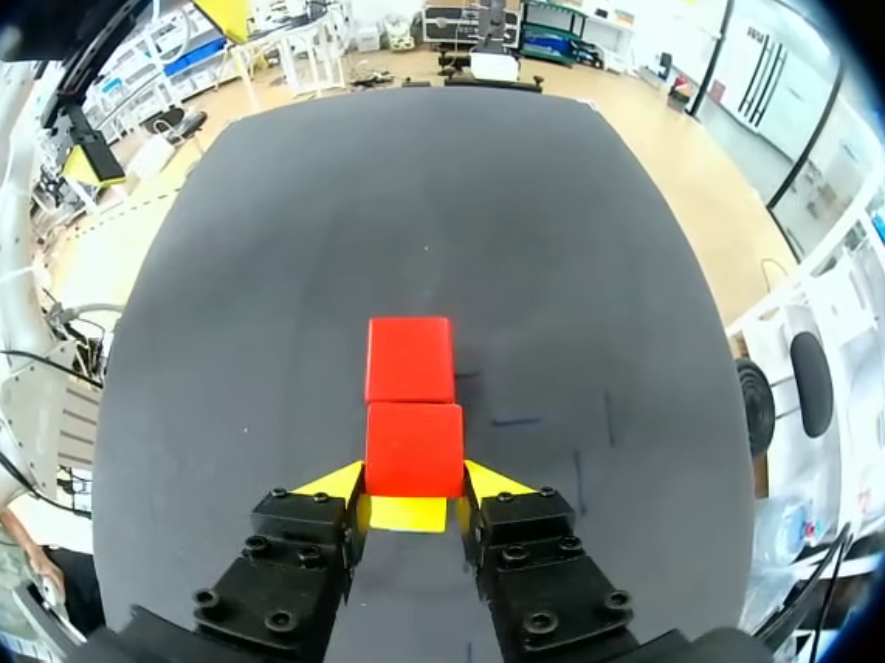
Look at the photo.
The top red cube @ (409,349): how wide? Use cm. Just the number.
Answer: 3
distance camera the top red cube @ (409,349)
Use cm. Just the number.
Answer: 11
